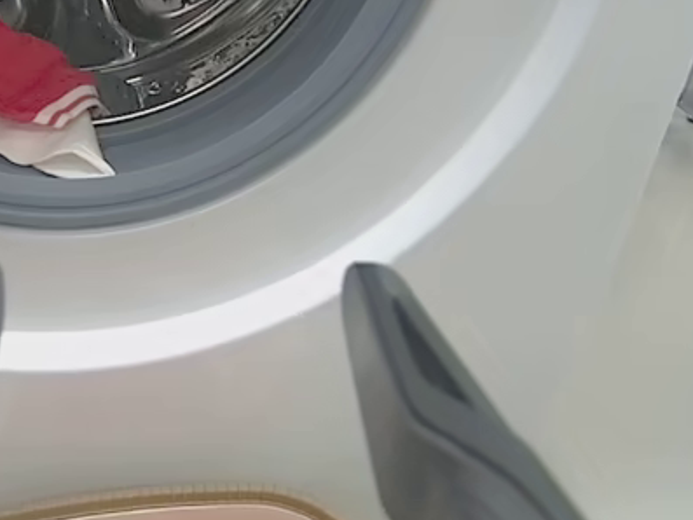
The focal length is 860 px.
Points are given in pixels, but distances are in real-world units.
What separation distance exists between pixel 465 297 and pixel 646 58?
0.137 metres

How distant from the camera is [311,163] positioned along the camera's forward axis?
38.1 centimetres

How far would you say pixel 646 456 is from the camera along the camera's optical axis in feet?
2.340

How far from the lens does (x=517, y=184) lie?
0.399 meters

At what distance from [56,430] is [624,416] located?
0.488 metres

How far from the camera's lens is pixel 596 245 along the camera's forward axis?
1.446ft

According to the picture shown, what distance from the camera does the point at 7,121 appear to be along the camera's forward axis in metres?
0.367

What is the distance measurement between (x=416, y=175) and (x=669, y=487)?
408mm

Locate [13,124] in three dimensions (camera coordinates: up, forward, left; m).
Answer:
(0.059, 0.367, 0.151)

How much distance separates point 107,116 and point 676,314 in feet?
2.106

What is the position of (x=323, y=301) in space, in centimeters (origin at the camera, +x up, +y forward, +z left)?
(-2.0, 40.9, 1.2)

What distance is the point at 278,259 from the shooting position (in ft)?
1.330

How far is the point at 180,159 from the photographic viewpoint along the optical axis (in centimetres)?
36.1

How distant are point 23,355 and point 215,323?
91 mm

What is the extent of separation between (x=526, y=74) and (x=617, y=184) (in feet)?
0.247

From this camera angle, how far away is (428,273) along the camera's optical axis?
0.418 m

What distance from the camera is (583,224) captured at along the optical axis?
1.407 ft

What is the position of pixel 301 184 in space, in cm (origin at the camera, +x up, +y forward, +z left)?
(3.3, 38.6, 2.1)
